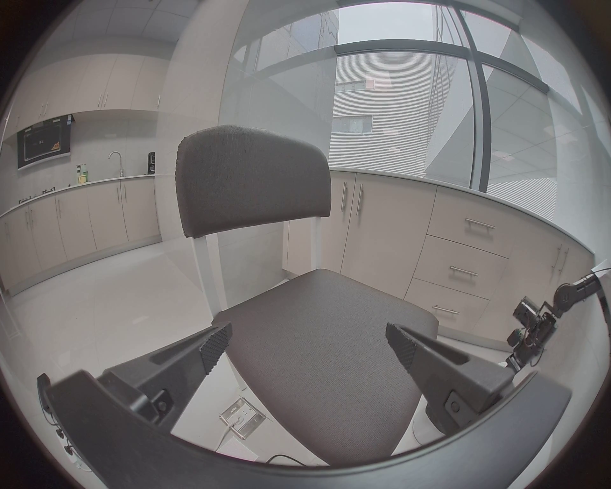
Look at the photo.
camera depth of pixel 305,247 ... 101 centimetres
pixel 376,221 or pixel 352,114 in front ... pixel 376,221
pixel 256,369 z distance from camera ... 20 centimetres
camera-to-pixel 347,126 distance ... 113 centimetres
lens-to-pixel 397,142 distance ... 97 centimetres
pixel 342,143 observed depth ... 119 centimetres
